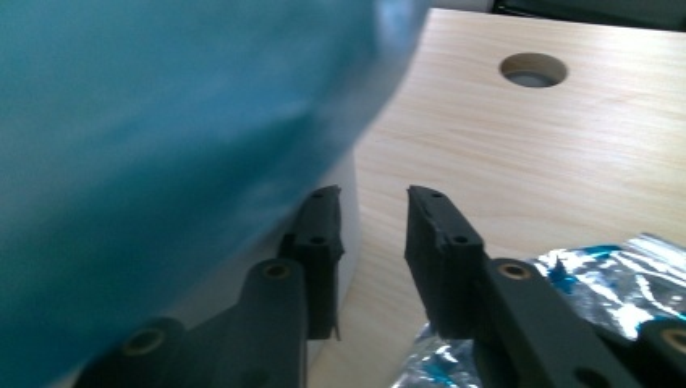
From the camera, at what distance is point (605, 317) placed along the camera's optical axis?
153 millimetres

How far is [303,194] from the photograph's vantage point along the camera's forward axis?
11.4 centimetres

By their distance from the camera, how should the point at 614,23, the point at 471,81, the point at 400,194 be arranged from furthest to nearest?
the point at 614,23, the point at 471,81, the point at 400,194

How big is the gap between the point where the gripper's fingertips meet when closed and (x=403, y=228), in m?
0.094

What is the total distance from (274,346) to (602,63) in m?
0.329

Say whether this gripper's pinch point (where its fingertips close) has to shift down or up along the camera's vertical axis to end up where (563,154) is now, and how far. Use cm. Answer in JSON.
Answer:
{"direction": "up", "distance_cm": 3.1}

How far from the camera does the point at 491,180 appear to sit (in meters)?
0.215

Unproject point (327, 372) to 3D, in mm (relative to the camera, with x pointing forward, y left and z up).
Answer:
(160, 7, -82)

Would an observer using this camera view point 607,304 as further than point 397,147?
No

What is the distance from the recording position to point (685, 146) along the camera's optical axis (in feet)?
0.695

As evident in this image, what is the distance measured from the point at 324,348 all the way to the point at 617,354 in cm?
12.9

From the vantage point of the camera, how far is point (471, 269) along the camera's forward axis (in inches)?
2.92

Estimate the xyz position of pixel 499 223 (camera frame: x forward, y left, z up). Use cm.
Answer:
(19.6, -8.8, -1.7)

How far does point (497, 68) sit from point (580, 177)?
0.121m

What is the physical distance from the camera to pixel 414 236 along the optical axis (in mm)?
94

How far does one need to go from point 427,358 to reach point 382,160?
0.126 metres

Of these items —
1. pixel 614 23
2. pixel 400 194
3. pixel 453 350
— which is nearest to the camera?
pixel 453 350

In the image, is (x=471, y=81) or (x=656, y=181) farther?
(x=471, y=81)

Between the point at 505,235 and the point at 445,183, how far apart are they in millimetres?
47

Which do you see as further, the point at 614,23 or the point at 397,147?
the point at 614,23

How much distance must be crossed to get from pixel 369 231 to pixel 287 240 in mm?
126

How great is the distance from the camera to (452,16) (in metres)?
0.350

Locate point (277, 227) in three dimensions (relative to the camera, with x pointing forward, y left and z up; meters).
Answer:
(0.106, 0.020, -0.010)

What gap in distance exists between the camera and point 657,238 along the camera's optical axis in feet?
0.578

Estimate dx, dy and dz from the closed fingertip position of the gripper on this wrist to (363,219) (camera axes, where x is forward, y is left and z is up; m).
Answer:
(0.097, -0.004, -0.009)

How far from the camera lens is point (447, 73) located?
289 millimetres

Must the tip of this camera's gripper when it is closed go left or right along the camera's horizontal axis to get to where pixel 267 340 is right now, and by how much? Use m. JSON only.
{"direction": "left", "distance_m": 0.020}
